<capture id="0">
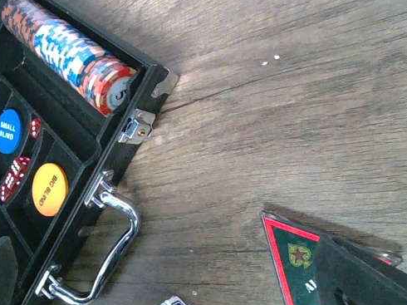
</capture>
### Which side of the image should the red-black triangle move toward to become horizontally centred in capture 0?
left

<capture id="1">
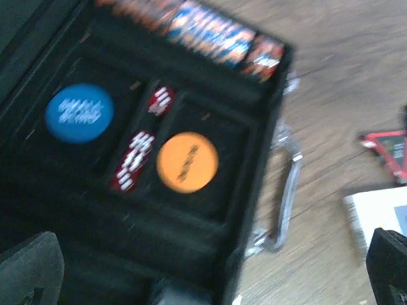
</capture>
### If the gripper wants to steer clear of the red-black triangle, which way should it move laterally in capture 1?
left

